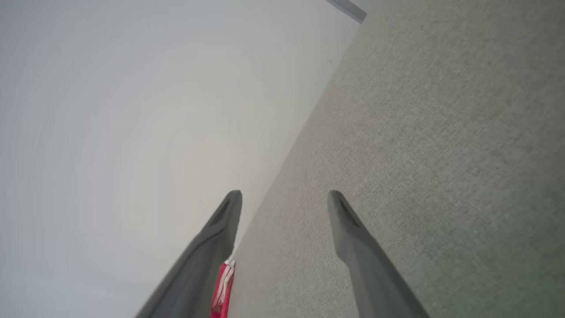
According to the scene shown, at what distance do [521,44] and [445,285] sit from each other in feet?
0.46

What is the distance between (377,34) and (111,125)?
0.67 metres

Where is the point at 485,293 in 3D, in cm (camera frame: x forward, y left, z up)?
(10.0, -9.8, -6.5)

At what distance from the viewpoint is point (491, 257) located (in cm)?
10.2

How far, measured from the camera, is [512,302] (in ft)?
0.30

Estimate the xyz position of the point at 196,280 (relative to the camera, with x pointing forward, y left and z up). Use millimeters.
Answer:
(68, 27, -38)

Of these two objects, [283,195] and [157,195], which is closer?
[283,195]

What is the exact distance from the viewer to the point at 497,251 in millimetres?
101

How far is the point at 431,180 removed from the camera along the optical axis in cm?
14.0

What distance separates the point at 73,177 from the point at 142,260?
16.65 inches

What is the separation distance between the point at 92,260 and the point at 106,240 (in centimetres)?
14.3

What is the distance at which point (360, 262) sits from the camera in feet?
0.24

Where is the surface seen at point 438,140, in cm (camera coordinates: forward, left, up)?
(14.4, -10.4, 1.2)

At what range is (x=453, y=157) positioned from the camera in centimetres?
13.2

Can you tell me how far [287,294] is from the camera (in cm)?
25.1

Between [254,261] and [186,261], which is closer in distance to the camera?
[186,261]

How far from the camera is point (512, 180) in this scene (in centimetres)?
10.3

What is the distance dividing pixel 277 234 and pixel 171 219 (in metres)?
0.60

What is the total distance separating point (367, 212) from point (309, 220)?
0.297ft

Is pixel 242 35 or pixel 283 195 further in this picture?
pixel 242 35

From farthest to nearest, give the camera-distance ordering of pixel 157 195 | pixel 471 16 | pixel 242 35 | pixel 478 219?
1. pixel 157 195
2. pixel 242 35
3. pixel 471 16
4. pixel 478 219

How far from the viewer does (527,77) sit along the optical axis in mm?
108

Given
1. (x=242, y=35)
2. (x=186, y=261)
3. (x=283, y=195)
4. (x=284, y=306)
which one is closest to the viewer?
(x=186, y=261)
